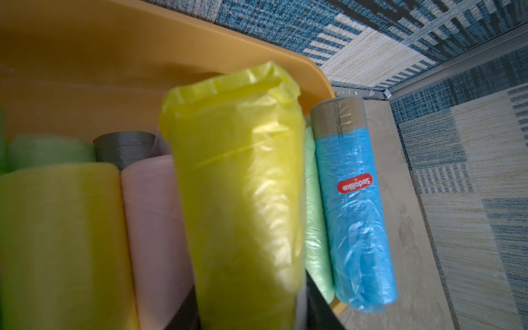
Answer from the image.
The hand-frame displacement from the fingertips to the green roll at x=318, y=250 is 0.05 metres to the right, 0.04 metres down and 0.04 metres forward.
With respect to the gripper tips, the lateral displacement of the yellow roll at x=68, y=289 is 0.07 metres to the left.
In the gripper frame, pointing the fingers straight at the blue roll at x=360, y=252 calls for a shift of 0.08 metres to the right and 0.03 metres down.
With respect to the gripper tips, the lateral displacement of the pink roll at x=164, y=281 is 0.04 metres to the left.
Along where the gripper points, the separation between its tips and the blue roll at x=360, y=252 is 0.03 metres.
